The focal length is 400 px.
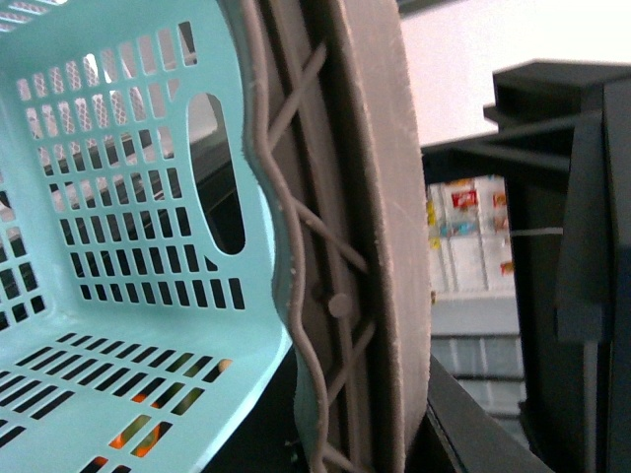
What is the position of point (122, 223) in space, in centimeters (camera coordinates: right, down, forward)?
(-14.4, -1.3, 29.3)

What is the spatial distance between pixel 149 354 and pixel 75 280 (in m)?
0.109

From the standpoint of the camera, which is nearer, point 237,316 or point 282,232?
point 282,232

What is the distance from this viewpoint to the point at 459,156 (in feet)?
1.980

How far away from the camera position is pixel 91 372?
0.269 metres

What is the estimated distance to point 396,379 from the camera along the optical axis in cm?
6.5

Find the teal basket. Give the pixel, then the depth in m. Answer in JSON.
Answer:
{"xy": [118, 246], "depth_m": 0.301}

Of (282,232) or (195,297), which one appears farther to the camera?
(195,297)

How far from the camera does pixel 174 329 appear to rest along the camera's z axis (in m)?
0.298

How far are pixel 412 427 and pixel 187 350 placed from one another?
0.237 m

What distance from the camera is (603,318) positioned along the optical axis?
0.785 ft

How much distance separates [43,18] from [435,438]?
308 millimetres

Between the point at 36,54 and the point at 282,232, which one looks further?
the point at 36,54

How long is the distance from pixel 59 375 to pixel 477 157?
559 millimetres

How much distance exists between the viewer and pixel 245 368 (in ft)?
0.823

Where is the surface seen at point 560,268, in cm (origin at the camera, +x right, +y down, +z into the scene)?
(17.5, 2.0, 27.7)

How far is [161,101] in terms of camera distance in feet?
0.845

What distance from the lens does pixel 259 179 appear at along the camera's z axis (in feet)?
0.210
